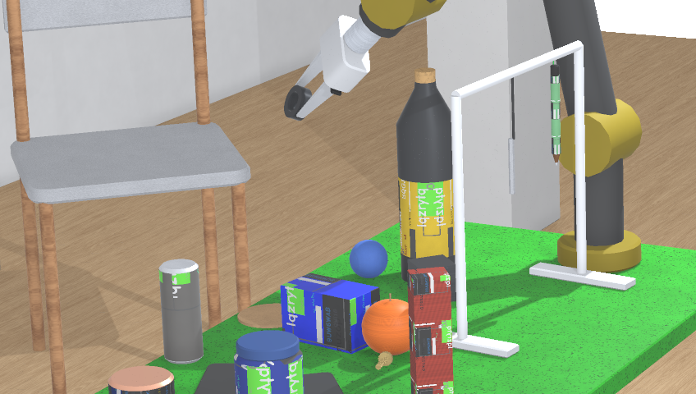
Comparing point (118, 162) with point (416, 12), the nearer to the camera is point (416, 12).
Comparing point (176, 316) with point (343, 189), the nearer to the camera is point (176, 316).
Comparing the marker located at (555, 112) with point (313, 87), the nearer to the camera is the marker located at (555, 112).
